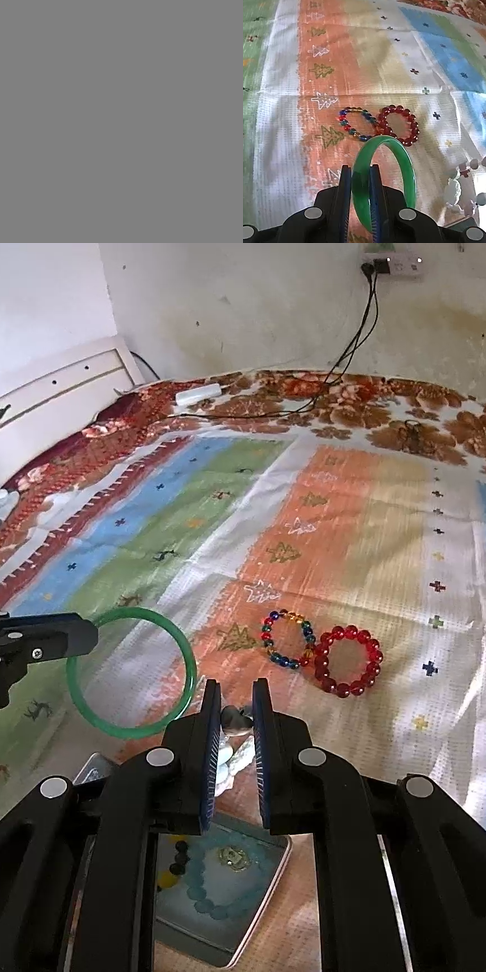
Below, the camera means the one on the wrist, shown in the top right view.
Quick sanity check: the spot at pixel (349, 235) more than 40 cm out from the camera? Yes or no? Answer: no
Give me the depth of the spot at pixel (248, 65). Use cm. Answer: 34.6 cm.
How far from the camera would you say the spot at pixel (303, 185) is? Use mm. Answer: Roughly 249 mm.
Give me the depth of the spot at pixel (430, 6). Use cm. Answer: Roughly 74.4 cm from the viewpoint.
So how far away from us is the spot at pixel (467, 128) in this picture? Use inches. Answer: It's 14.9 in away.
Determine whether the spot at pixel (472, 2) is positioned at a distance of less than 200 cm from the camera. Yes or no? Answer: yes
